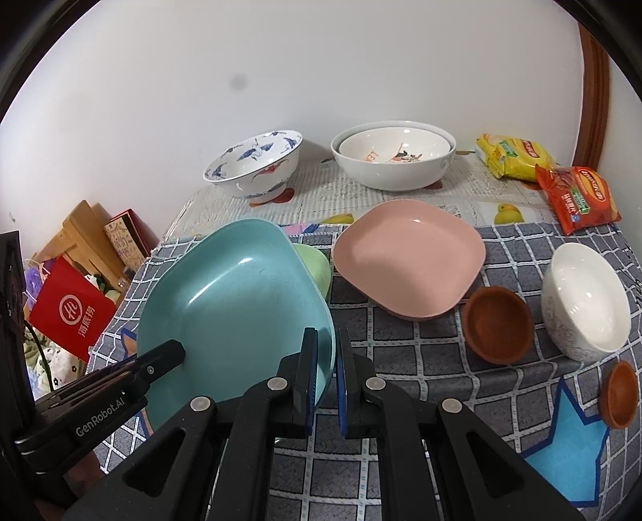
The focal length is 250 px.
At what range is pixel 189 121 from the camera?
39.9 cm

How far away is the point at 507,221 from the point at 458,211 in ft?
0.24

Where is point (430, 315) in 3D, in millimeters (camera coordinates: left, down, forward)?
(-83, 34, 183)

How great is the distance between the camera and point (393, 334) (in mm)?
211

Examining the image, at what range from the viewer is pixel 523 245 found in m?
0.23

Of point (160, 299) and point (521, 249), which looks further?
point (521, 249)

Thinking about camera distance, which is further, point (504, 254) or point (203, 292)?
point (504, 254)

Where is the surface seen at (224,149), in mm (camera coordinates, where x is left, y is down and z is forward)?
(219, -267, 454)

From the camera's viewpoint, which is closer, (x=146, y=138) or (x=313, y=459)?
(x=313, y=459)

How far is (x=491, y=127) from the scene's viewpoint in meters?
0.36

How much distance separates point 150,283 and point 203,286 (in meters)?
0.23

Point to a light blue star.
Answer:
(562, 436)

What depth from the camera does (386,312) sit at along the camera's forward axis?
22.5 cm

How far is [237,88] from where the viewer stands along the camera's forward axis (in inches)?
13.94

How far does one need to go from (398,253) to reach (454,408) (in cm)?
21.3

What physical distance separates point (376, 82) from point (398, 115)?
0.258ft

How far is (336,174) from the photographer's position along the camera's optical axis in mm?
417

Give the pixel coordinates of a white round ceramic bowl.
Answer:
(582, 301)

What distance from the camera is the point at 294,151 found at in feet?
1.10
